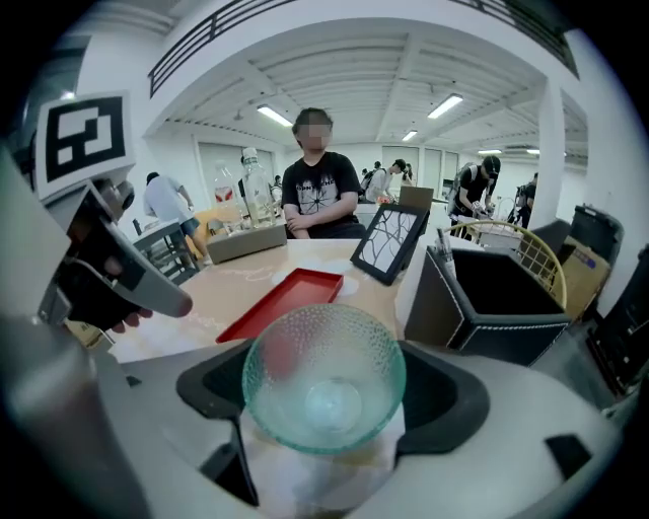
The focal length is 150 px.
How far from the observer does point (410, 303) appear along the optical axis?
0.157 metres

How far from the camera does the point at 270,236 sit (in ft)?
1.461

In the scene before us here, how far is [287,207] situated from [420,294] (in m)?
0.890

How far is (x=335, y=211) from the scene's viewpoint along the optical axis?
804mm

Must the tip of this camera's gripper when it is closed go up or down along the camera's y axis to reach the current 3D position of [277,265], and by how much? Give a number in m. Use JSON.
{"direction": "up", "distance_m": 0.047}

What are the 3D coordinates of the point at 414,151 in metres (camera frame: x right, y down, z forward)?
(3.017, -3.756, 4.063)

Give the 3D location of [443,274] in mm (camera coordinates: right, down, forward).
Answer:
(77, 7, 84)

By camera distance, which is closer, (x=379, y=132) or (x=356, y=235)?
(x=356, y=235)

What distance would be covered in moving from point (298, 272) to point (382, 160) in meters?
5.674

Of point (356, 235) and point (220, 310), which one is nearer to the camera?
point (220, 310)

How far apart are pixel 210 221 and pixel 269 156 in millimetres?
3022

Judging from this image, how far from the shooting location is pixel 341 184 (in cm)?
79.5

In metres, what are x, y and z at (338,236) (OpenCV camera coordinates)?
(0.069, -0.133, 0.774)

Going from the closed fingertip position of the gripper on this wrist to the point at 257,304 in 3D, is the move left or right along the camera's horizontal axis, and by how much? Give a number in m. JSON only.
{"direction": "left", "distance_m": 0.099}

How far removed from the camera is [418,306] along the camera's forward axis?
0.413ft

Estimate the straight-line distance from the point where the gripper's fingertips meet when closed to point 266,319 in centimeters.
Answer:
13.2

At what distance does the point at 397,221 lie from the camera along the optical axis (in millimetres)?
276

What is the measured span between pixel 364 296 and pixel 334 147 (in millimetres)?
5789

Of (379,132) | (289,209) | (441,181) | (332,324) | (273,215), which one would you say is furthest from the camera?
(441,181)

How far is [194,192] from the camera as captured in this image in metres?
2.237

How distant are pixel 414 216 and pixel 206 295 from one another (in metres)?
0.438

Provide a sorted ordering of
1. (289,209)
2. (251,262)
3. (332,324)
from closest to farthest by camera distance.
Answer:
1. (332,324)
2. (251,262)
3. (289,209)

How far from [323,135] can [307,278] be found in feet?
2.633

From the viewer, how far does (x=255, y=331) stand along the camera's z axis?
0.620 ft

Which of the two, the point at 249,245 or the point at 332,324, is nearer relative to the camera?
the point at 332,324

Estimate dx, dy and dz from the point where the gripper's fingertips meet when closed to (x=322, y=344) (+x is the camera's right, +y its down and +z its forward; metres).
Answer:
(0.006, 0.007, -0.001)

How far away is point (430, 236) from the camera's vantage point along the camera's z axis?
171 mm
